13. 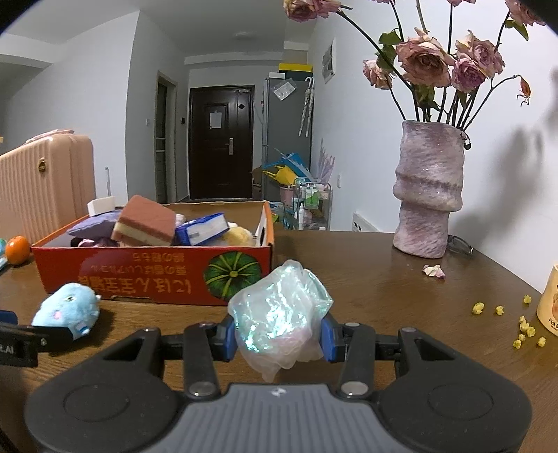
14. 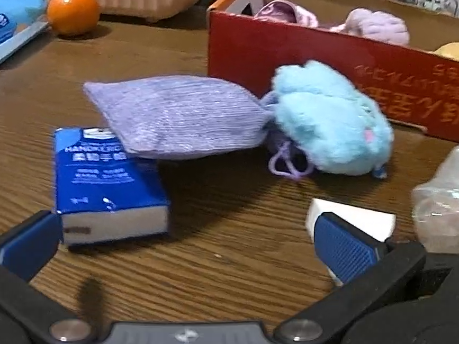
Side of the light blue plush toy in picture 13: left.
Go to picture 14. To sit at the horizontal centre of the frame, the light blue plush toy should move left.
